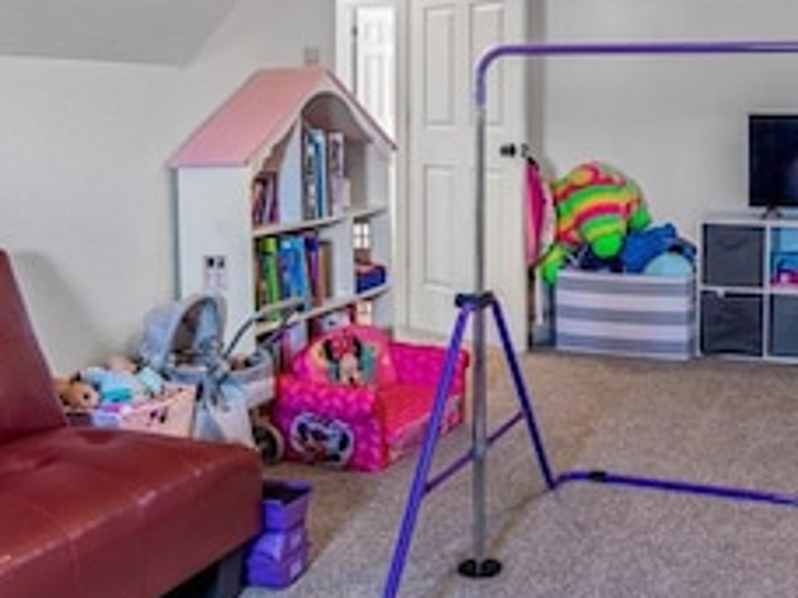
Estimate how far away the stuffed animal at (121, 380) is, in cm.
329.7
